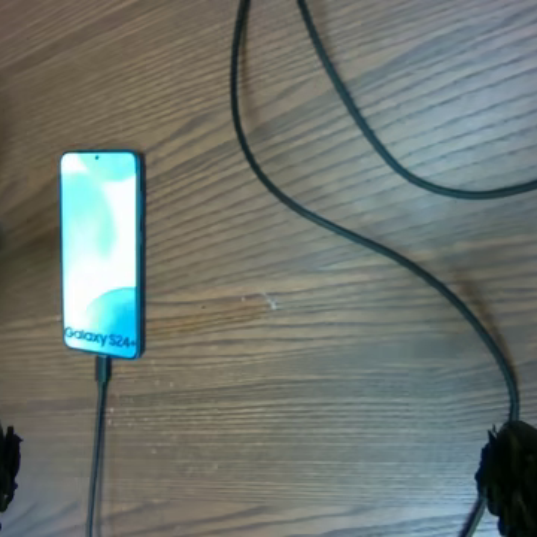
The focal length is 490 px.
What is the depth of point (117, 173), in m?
0.358
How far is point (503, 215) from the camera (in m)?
0.275
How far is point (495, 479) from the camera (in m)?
0.096
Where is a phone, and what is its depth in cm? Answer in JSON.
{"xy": [102, 173], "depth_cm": 36.3}
